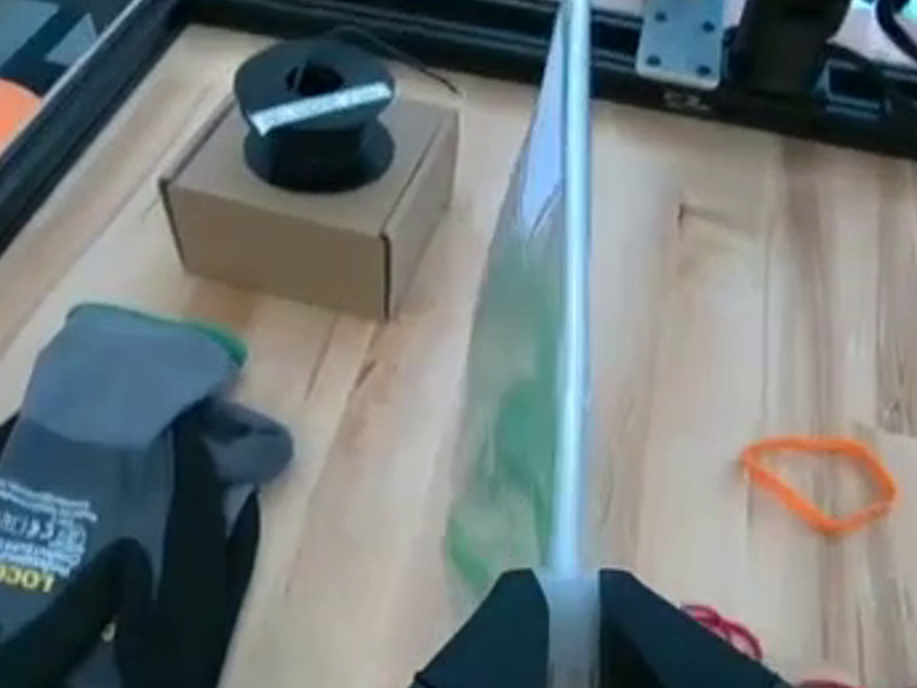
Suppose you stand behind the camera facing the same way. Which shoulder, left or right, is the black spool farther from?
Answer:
Right.
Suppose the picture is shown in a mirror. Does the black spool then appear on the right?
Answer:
Yes.
